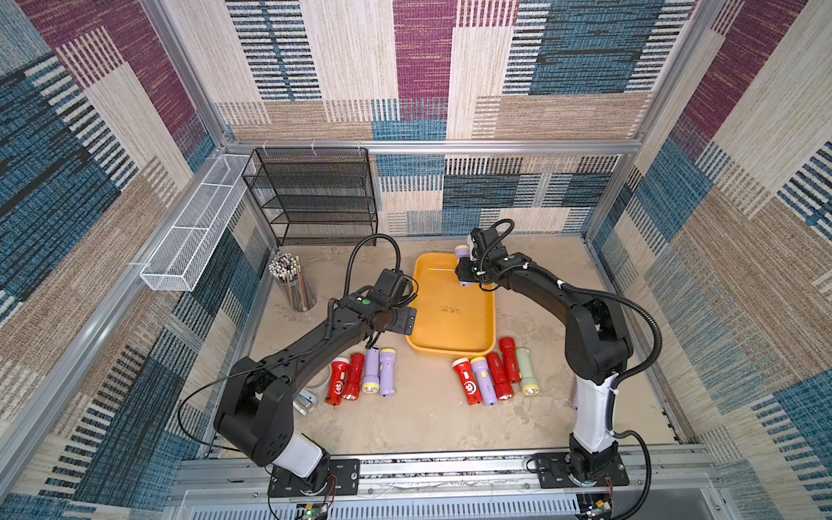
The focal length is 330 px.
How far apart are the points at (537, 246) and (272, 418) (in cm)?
102.6
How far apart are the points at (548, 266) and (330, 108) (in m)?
0.844
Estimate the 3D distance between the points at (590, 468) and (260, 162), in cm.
111.7
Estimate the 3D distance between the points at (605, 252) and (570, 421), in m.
0.629
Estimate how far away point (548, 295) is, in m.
0.614
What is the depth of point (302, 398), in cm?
83.6
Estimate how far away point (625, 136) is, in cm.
96.2
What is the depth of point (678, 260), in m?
0.837
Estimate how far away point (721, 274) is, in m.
0.718
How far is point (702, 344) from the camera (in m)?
0.776
